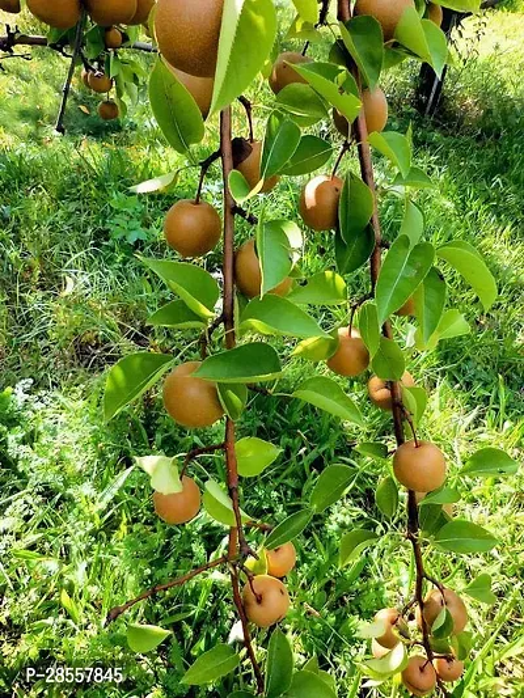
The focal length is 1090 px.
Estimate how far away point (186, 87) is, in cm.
99.2
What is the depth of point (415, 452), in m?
1.21
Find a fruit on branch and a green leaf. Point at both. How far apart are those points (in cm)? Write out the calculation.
Fruit on branch: at (191, 398), depth ≈ 103.6 cm
Green leaf: at (174, 109), depth ≈ 100.5 cm
Gap in the image plane ≈ 26.9 cm
Depth gap = 103.6 − 100.5 = 3.1 cm
Straight-line distance = √(gap in the image plane² + depth gap²) = √(26.9² + 3.1²) = 27.1 cm
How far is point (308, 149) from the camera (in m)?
1.12
